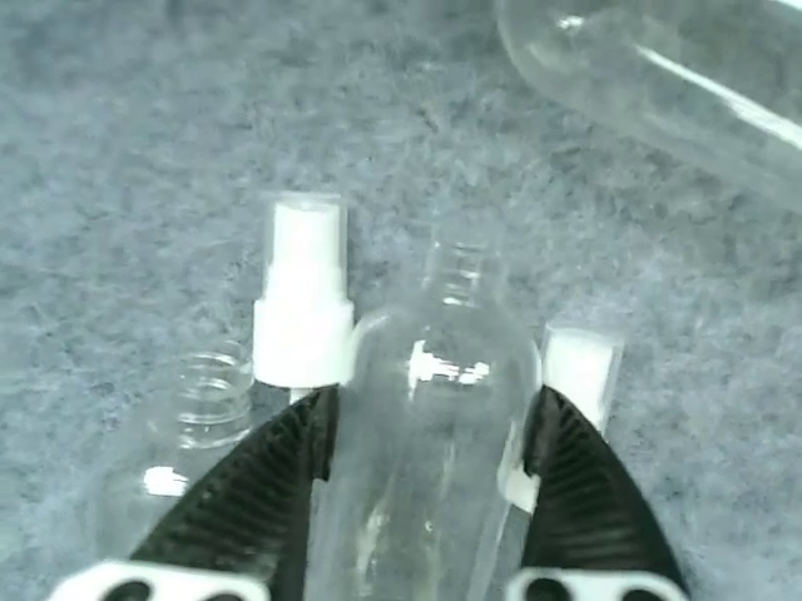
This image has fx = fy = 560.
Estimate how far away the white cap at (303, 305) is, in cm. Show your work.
Physical size ≈ 4.5 cm
Opposite edges: (301, 386), (308, 193)
Apparent size = √((308 − 301)² + (386 − 193)²) = 193 px
Distance from the camera = focal length × physical size ÷ apparent size = 560 × 4.5 ÷ 193 = 13.1 cm
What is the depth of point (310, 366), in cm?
12.4
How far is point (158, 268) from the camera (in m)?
0.140
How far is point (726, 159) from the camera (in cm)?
12.2
